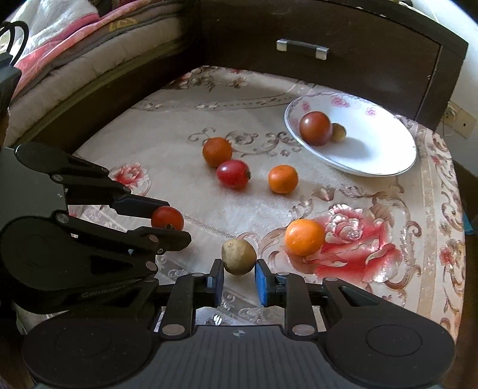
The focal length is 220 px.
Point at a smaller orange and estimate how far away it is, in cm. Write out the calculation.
Position in the image: (216, 150)
Endpoints: (204, 158), (229, 143)
Apparent span = √((229 - 204)² + (158 - 143)²) = 29 px
Physical span ≈ 3.3 cm
Depth = focal length × physical span / apparent span = 220 × 3.3 / 29 = 25.0 cm
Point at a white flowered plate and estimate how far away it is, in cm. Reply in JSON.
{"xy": [379, 146], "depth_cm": 25.3}
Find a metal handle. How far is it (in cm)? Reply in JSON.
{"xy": [317, 51], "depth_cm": 28.1}
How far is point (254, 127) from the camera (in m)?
0.30
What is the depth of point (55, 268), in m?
0.07
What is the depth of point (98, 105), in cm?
31.3
